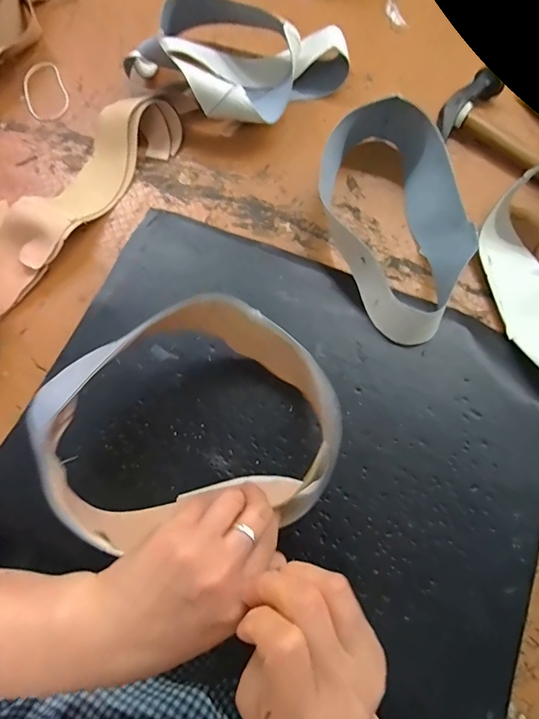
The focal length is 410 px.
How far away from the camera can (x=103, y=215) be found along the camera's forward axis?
0.426 metres

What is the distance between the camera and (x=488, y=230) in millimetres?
410

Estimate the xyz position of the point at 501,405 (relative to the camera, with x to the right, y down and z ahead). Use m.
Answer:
(0.193, 0.038, 0.343)

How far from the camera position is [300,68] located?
18.96 inches

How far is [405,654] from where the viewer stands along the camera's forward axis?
11.32 inches

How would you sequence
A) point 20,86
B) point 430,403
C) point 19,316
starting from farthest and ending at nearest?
point 20,86, point 19,316, point 430,403

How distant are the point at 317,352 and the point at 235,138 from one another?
281 millimetres

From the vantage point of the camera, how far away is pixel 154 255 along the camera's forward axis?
395 mm

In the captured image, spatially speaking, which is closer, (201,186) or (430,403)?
(430,403)

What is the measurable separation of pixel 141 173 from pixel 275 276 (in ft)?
0.659

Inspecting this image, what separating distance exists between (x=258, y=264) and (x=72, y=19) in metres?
0.442

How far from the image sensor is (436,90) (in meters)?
0.511

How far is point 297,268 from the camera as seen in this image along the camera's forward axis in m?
0.388

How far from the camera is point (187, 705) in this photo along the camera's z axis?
312mm

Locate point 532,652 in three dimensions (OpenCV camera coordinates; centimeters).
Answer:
(19.3, 21.5, 30.2)

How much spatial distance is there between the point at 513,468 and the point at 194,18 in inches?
22.86

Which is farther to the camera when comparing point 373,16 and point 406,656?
point 373,16

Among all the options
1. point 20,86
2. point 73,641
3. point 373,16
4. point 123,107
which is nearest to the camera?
point 73,641

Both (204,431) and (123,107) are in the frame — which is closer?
(204,431)

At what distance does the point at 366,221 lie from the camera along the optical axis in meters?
0.430

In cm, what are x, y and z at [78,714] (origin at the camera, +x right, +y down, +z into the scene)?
(-14.3, 26.6, 30.9)

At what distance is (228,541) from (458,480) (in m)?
0.191

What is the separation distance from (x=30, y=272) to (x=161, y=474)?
0.790ft
